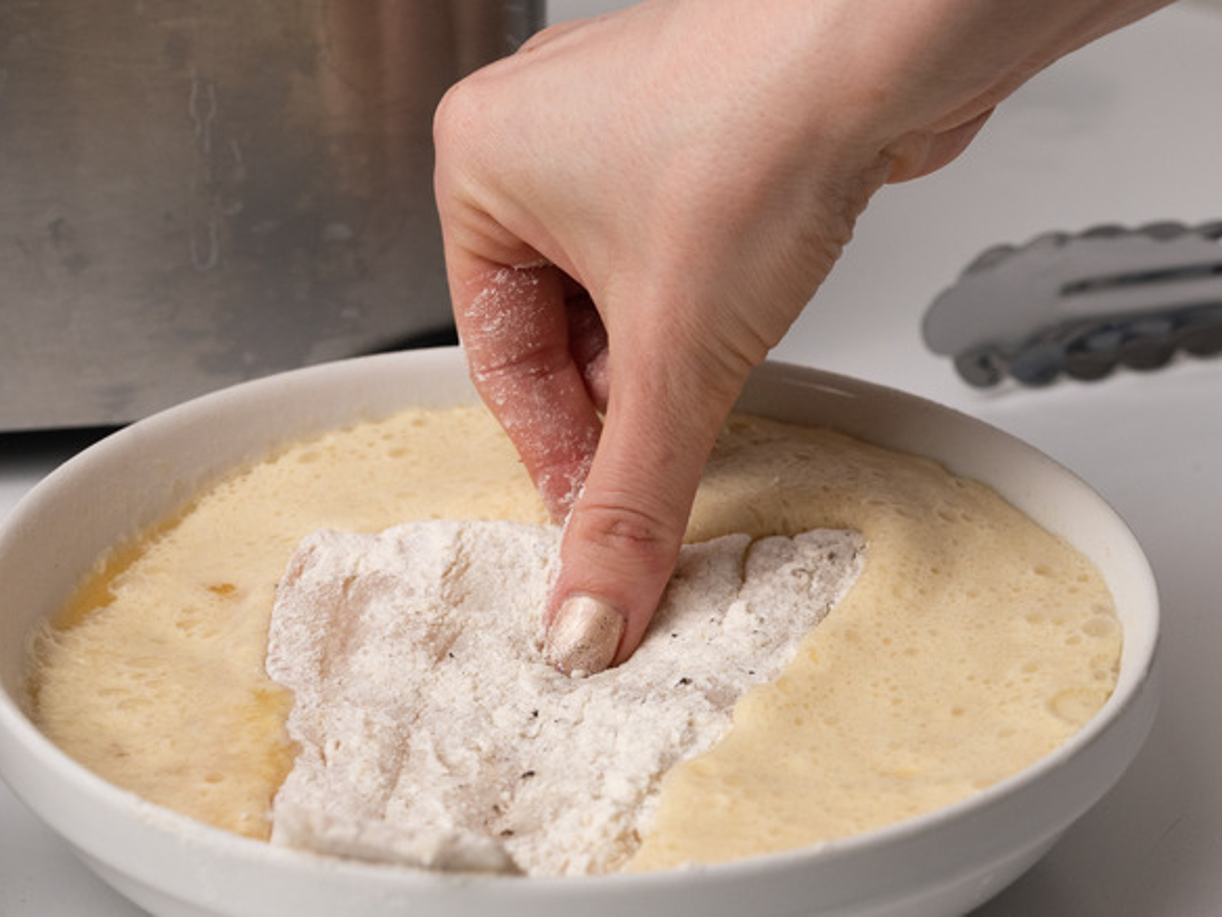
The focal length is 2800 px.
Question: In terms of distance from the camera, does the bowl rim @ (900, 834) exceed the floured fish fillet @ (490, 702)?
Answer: nope

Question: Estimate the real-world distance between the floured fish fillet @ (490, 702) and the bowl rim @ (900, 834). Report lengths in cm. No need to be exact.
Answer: 11 cm

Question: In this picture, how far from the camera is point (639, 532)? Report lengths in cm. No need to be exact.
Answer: 56 cm

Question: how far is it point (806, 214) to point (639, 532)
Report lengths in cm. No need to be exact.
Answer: 7 cm

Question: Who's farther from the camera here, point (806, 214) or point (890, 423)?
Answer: point (890, 423)

